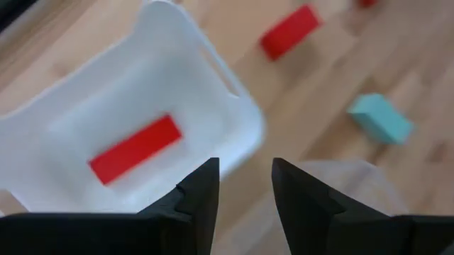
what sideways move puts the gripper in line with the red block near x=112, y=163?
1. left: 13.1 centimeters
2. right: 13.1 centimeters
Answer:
1. left: 13.1 centimeters
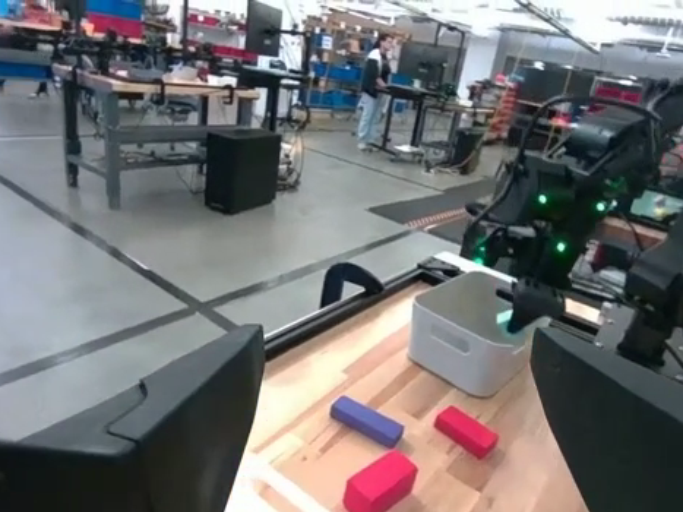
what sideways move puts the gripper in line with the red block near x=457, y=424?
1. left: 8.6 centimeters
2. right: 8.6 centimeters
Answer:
2. right: 8.6 centimeters
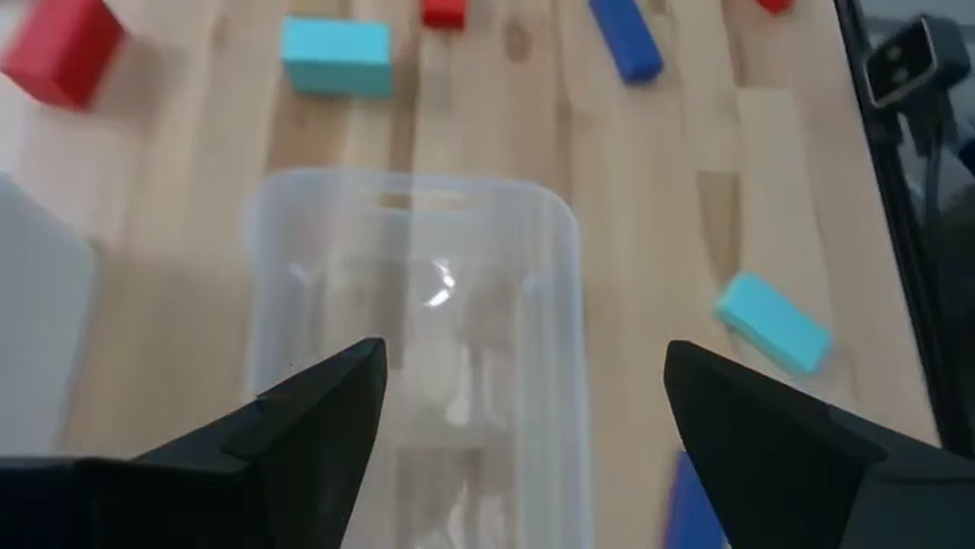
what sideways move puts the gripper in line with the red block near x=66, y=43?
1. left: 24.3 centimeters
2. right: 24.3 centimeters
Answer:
1. left: 24.3 centimeters
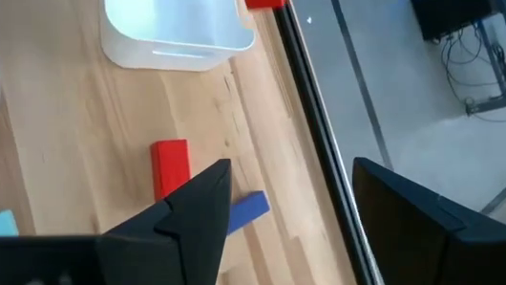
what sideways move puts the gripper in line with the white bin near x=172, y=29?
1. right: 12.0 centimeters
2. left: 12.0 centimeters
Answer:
2. left: 12.0 centimeters
